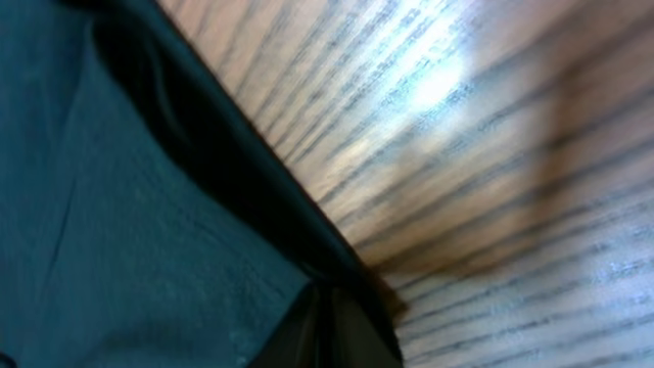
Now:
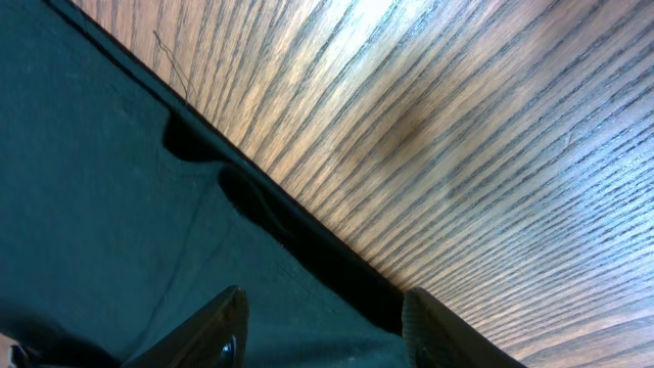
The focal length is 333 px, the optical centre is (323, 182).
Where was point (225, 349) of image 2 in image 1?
on the gripper
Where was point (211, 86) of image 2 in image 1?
[289, 124]
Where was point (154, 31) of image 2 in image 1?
[230, 32]
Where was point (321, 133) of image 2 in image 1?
[444, 231]
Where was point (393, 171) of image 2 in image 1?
[549, 315]
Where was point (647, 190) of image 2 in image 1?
out of view
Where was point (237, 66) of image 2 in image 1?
[342, 108]
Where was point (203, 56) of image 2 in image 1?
[293, 82]
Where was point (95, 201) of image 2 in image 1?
[76, 224]
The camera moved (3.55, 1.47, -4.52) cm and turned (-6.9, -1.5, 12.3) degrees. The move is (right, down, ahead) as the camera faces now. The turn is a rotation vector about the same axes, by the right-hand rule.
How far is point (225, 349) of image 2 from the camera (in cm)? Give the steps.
In image 1: it moves with the camera, so can't triangulate
Depth: about 8.0 cm
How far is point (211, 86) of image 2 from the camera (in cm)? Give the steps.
In image 1: (289, 124)
Lens distortion: small
Without the rotation = (289, 124) rotated by (6.9, 1.5, -12.3) degrees = (281, 90)
Parallax in x = 281 - 211 = 70 px
Pixels from centre = 281 - 323 = -42 px
Depth = (focal length * move right - pixels from centre * move ahead) / parallax = (333 * 3.55 - (-42) * (-4.52)) / 70 = (1182.15 - 189.84) / 70 = 992.31 / 70 = 14.2 cm
